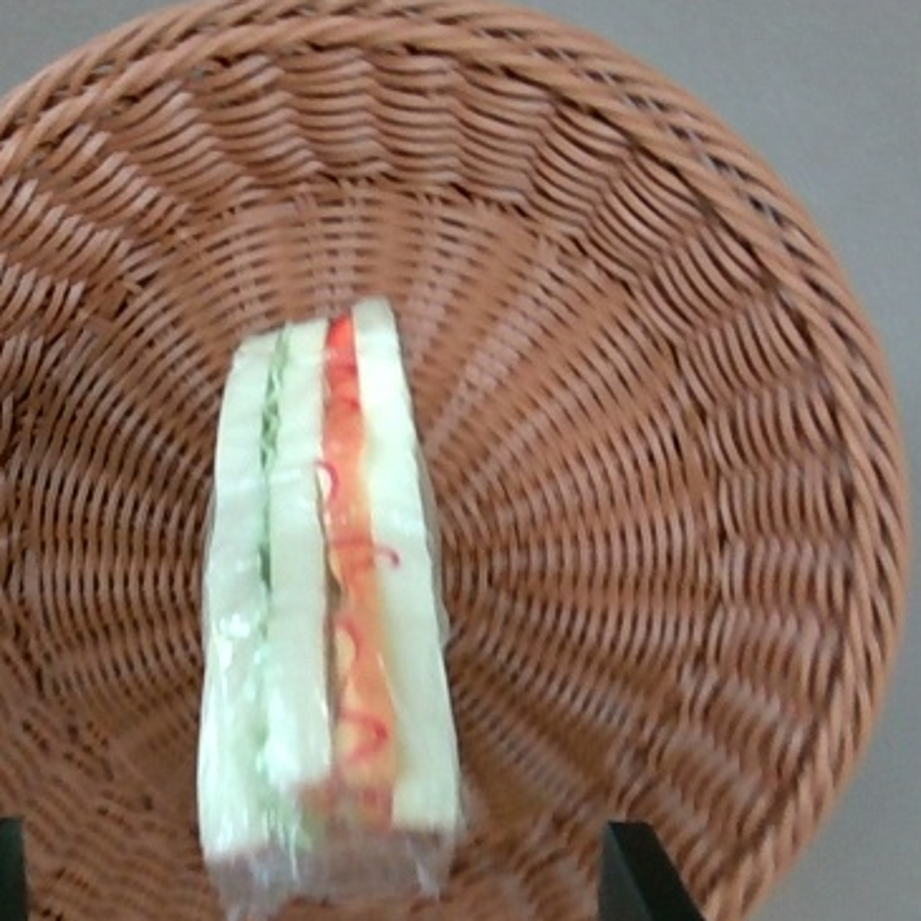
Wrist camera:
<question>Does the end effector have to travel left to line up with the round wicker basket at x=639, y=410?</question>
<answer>Nope.</answer>
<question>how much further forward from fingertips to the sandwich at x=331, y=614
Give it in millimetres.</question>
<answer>50 millimetres in the pointing direction.</answer>
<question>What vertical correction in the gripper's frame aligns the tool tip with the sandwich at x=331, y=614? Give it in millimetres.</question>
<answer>Shift 25 millimetres up.</answer>
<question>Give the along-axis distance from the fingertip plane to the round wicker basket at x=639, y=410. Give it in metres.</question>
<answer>0.135 metres ahead.</answer>
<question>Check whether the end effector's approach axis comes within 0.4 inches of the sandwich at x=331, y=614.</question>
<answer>Nope.</answer>
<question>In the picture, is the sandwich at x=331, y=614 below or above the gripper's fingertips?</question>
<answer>The sandwich at x=331, y=614 appears above the gripper's fingertips in the picture.</answer>
